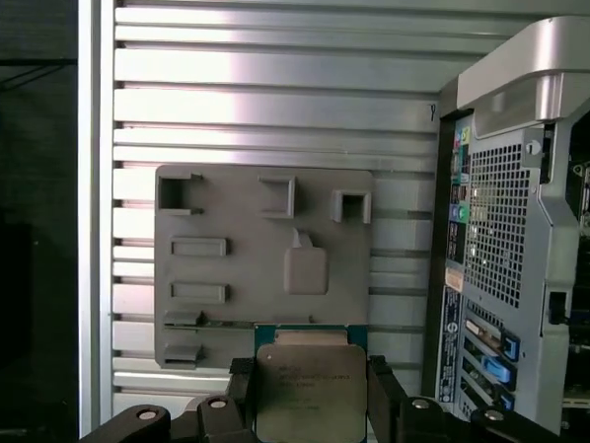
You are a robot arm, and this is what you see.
Q: I want to know how far the tray at pixel (x=258, y=264) is from the camera. (Unit: centimetres) Return JSON.
A: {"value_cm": 39.6}
Q: Tell me how far into the scene the cpu at pixel (x=311, y=391) sits, measured from the camera. (Unit: centimetres) Return JSON.
A: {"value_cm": 15.0}
Q: Which of the point at (x=151, y=291) or the point at (x=309, y=360) is the shorter distance from the camera? Return JSON.
A: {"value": "point at (x=309, y=360)"}
Q: Let me know the depth of the point at (x=145, y=161). (Unit: centimetres) Return JSON.
A: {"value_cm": 39.6}
Q: From the camera, how far is the point at (x=331, y=277) in centimetres? Return JSON.
A: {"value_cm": 39.8}
Q: Checking: how far is the cpu at pixel (x=311, y=391) from the point at (x=438, y=117) in centimetres? Return JSON.
A: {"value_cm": 32.6}
Q: how far apart the point at (x=42, y=110) and the tray at pixel (x=258, y=264)
(Unit: centimetres) Return JSON.
A: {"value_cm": 119.6}
Q: the point at (x=42, y=110) further than 90 centimetres from cam
Return JSON.
A: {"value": true}
